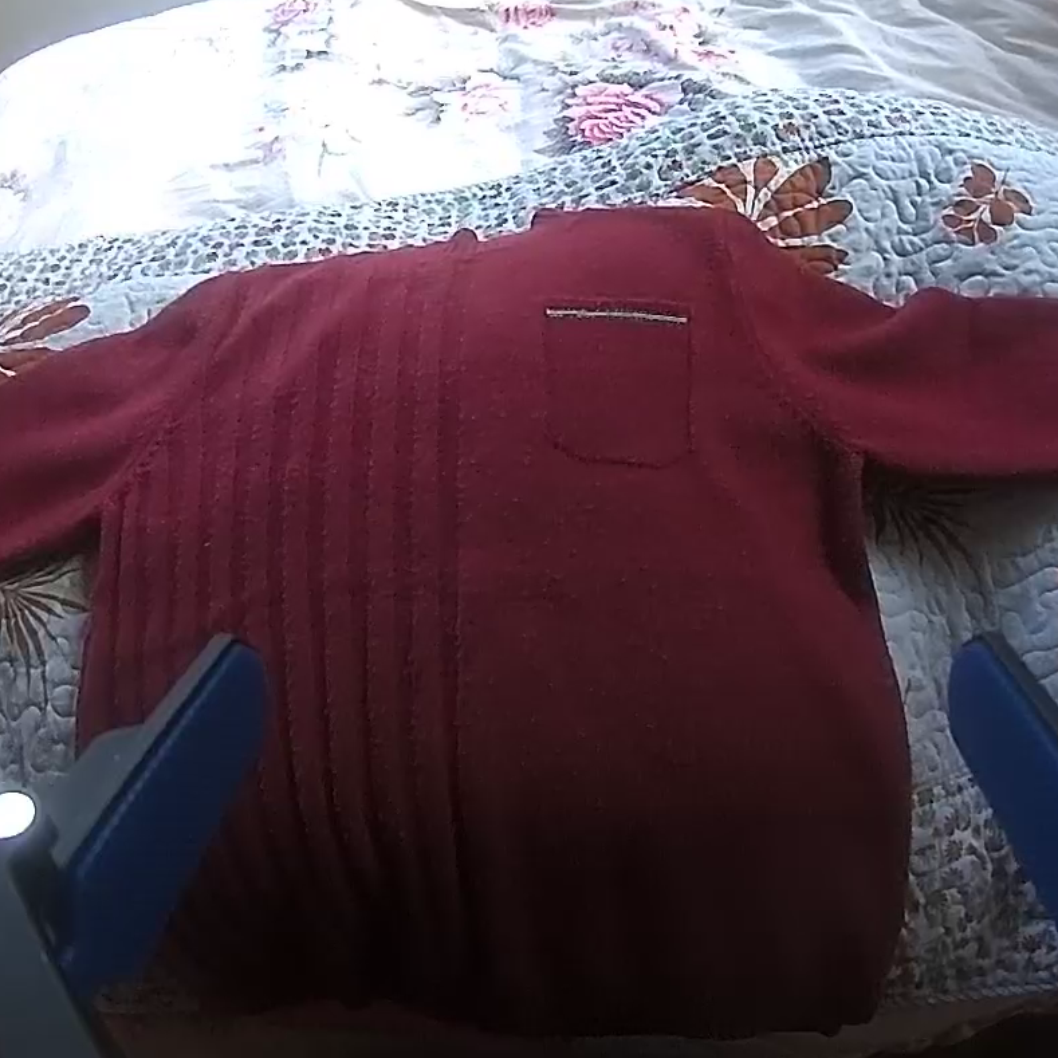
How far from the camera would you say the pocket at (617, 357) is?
The pocket at (617, 357) sits about 49.2 centimetres away.

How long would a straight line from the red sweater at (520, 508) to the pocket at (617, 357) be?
roughly 11.4 centimetres

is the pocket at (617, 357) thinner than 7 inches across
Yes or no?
Yes.

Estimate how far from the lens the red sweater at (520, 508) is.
I'd say 43.5 centimetres.

